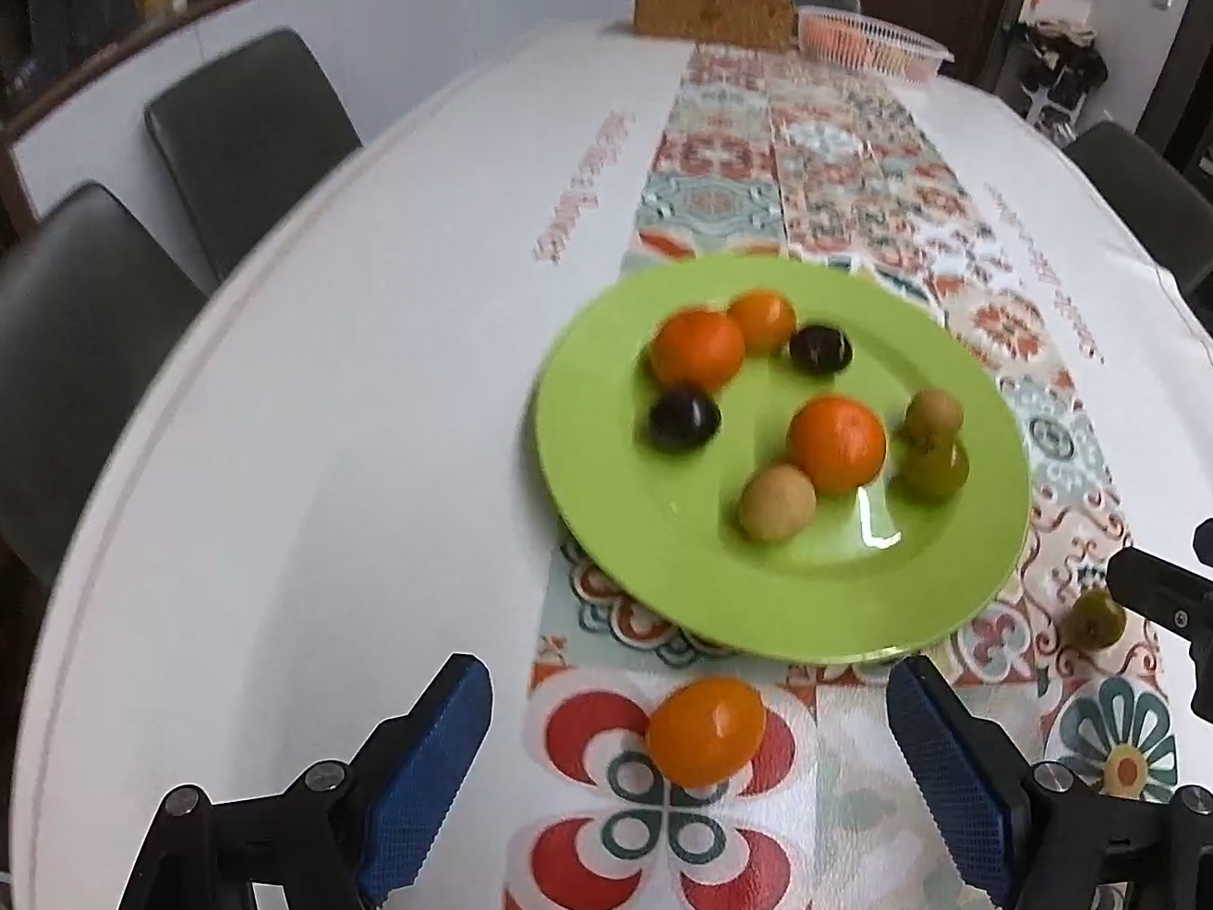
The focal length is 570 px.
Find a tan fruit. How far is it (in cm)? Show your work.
Location: (776, 508)
Edges: (741, 527), (810, 481)
Span in pixels = sqrt((810 - 741)**2 + (527 - 481)**2) = 83 px
Physical span ~ 3.0 cm
Depth = focal length * physical span / span in pixels = 570 * 3.0 / 83 = 20.6 cm
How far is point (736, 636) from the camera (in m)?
0.18
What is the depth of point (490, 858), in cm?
15.1
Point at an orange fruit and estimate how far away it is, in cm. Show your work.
Location: (837, 442)
Edges: (805, 405), (870, 481)
Span in pixels = sqrt((870 - 805)**2 + (481 - 405)**2) = 100 px
Physical span ~ 3.8 cm
Depth = focal length * physical span / span in pixels = 570 * 3.8 / 100 = 21.7 cm
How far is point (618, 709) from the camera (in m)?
0.18
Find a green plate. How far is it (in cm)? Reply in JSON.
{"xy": [883, 575], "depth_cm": 20.6}
